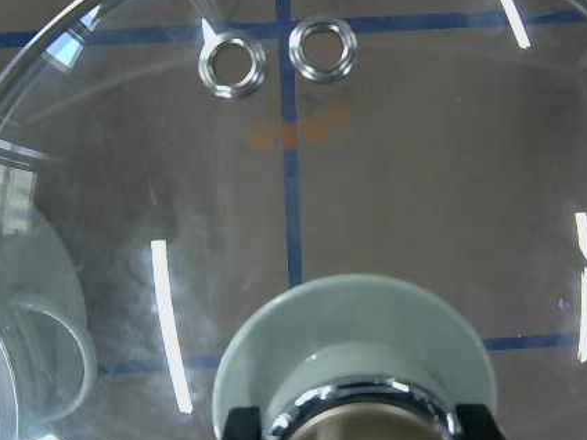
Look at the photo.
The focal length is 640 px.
(1) Give me the range from the camera to the spot at x=493, y=213. Report lengths in millimeters. Just the number.
Solution: 432
(2) Camera distance of the spot at x=414, y=407 (millimeters)? Just the number.
Solution: 134
(3) How far are the spot at x=452, y=342 and the spot at x=439, y=150 from each other (millimeters)? Just the number.
Solution: 267
